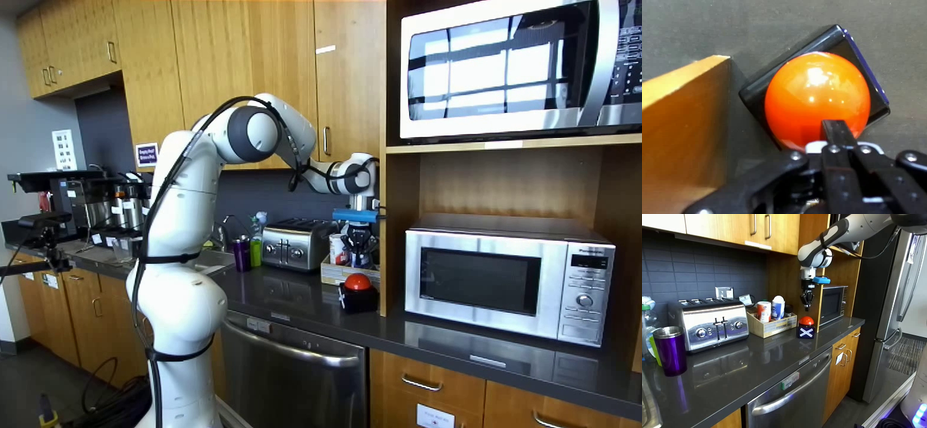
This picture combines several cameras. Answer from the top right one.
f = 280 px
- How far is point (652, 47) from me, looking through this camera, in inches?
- 12.0 inches
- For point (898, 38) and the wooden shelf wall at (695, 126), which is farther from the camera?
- Point (898, 38)
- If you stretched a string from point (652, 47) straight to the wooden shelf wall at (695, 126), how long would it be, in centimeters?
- 17.8 centimeters
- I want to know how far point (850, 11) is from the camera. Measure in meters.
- 0.301 meters
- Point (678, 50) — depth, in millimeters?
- 307 millimeters
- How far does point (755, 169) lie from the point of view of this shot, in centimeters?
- 11.1 centimeters
